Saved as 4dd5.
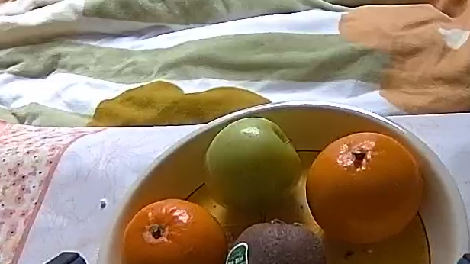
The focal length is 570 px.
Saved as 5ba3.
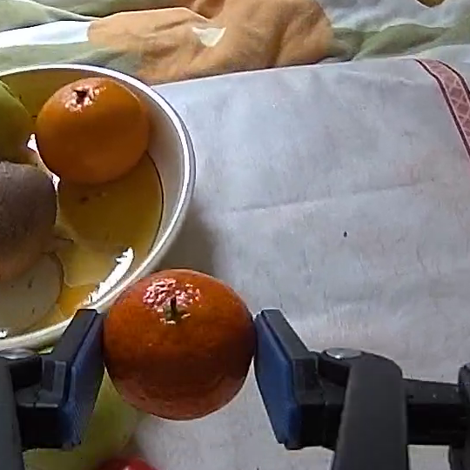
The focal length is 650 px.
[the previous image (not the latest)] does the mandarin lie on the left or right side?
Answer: Right.
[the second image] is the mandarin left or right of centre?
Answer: Left.
